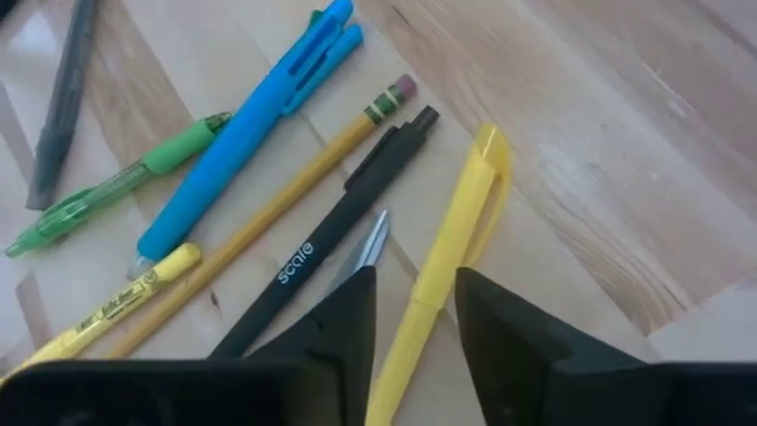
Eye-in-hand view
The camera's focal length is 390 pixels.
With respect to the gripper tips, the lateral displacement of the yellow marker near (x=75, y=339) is 15cm to the left.
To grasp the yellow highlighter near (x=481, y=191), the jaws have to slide right.
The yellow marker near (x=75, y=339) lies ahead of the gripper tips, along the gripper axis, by 4cm.
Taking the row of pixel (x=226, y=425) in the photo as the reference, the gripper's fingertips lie above it.
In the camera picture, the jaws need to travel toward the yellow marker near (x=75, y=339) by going down.
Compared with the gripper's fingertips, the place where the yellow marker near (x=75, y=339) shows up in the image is lower.
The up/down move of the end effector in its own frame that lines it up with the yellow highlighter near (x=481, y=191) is 2cm up.
